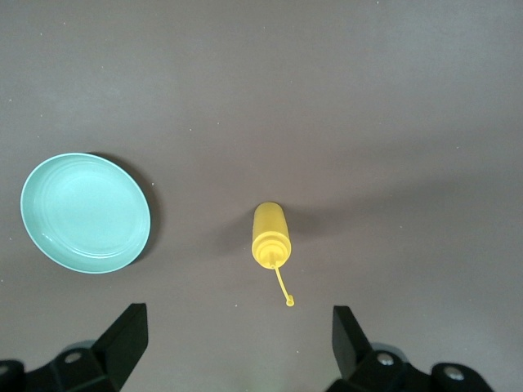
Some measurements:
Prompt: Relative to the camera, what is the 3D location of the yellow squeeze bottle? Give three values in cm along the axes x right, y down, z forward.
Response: (1.0, 5.4, 37.3)

